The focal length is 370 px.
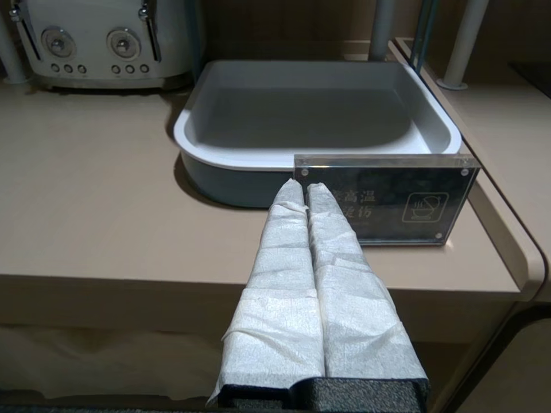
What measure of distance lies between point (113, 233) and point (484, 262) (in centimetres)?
36.2

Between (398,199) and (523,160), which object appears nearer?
(398,199)

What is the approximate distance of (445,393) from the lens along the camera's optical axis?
0.43 m

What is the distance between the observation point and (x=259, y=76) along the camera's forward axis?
63.6 centimetres

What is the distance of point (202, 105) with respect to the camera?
1.723 feet

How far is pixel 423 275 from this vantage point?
33.6 cm

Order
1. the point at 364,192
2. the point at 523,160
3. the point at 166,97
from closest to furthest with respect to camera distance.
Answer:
the point at 364,192, the point at 523,160, the point at 166,97

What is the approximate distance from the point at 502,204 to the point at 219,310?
299mm

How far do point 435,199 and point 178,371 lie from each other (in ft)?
1.19

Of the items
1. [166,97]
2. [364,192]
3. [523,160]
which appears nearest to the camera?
[364,192]

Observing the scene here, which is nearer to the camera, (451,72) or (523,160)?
(523,160)

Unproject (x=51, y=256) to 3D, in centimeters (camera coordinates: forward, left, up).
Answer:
(35.7, 21.7, -4.9)

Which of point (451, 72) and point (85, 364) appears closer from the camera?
point (85, 364)

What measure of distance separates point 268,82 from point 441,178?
0.41 meters

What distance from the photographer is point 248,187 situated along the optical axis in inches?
15.32

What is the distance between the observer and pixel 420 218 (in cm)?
34.7

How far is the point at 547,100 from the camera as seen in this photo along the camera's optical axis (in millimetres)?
620

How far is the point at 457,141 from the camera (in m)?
0.42

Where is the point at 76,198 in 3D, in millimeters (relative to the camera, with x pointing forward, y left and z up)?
(424, 229, 10)

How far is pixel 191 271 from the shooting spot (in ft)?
1.12

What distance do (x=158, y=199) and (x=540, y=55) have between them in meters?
0.84

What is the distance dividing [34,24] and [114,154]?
0.29 metres

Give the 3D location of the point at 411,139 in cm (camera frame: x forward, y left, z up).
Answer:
(51.0, -18.5, 9.2)
